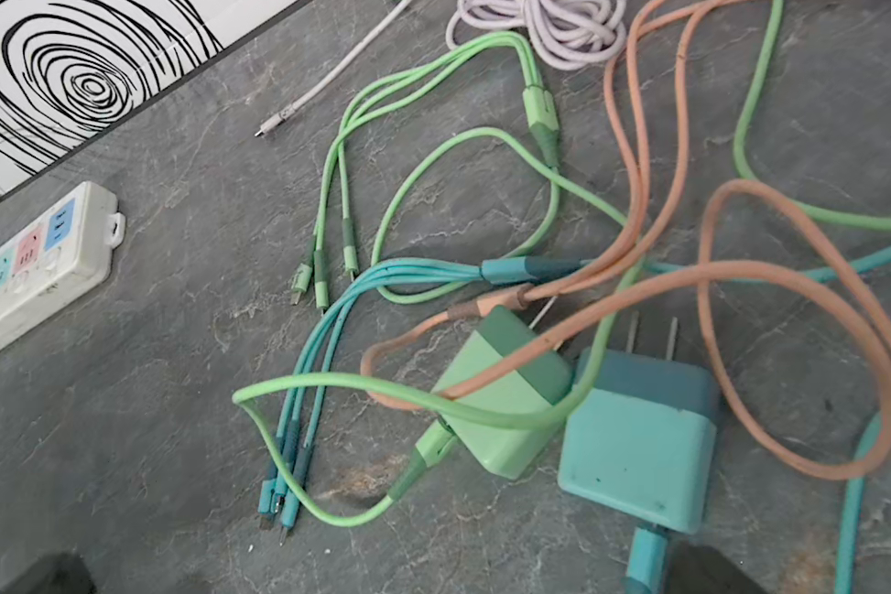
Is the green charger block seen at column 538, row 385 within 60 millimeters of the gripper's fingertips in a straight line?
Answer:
No.
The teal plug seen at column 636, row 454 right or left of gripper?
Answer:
right
